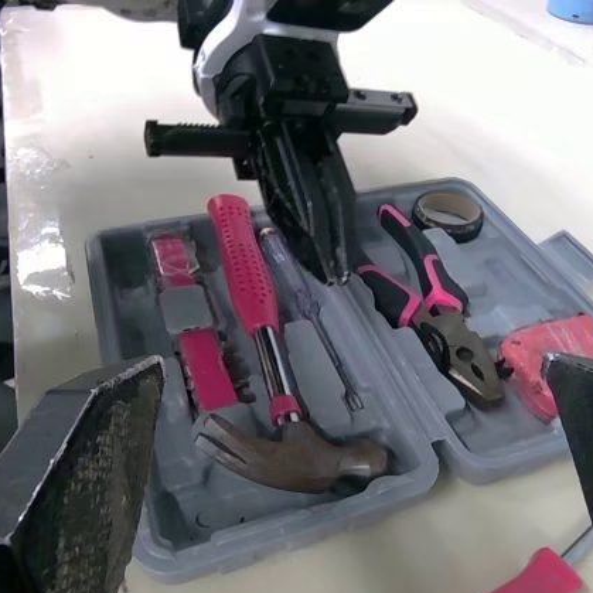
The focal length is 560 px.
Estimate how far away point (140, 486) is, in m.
0.089
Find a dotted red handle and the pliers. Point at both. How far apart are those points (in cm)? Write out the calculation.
Dotted red handle: pixel (249, 282), depth ≈ 27.5 cm
Pliers: pixel (435, 312), depth ≈ 28.2 cm
Gap across the image ≈ 9.5 cm
Depth gap = 28.2 - 27.5 = 0.7 cm
Straight-line distance = sqrt(gap across the image^2 + depth gap^2) = sqrt(9.5^2 + 0.7^2) = 9.5 cm
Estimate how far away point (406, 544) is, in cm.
21.5
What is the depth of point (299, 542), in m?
0.199
